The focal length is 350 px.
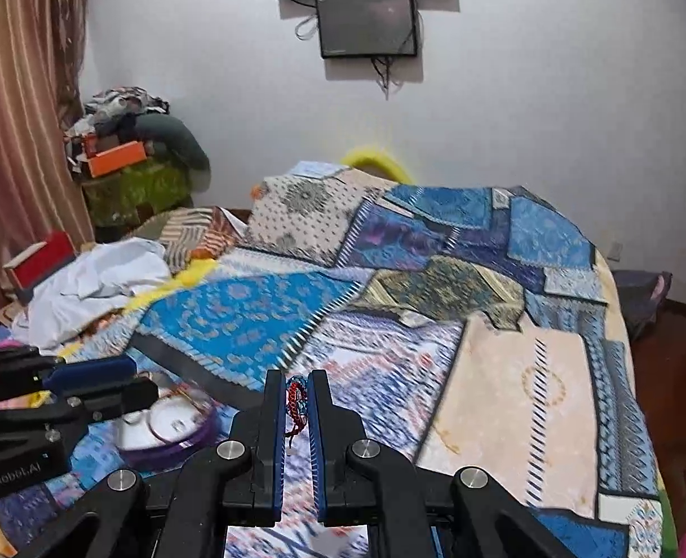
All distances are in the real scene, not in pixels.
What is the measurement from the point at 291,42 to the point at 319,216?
3.605ft

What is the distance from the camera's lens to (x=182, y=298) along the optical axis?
0.428 m

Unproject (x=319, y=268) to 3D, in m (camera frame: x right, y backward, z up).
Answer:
(-0.043, -0.638, 0.019)

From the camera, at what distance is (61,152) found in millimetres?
1317

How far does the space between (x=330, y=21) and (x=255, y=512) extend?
152.0cm

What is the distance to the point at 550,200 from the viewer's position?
1.327 m

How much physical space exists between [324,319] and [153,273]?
66.5cm

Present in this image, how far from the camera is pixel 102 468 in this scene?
0.744 feet

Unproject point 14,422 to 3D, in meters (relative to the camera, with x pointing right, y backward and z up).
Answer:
(-0.132, -0.085, -0.059)

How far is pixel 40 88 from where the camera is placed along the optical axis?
111.2 centimetres

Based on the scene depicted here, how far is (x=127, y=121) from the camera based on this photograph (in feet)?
4.266

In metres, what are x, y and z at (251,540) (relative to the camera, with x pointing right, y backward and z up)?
(-0.050, -0.164, -0.160)

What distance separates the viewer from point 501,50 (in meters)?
1.064

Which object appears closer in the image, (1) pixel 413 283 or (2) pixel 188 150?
(1) pixel 413 283

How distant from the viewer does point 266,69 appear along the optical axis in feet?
4.483

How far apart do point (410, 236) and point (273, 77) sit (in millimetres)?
1158

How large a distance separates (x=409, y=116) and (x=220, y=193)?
42.27 inches

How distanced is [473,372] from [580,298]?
0.349m

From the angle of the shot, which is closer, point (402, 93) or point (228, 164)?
point (402, 93)

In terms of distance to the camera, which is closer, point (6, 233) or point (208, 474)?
point (208, 474)

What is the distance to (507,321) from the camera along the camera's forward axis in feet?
1.342

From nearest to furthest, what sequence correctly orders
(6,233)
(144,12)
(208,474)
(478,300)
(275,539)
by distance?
(208,474) → (275,539) → (478,300) → (6,233) → (144,12)

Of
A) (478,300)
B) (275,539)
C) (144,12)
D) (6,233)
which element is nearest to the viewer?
(275,539)
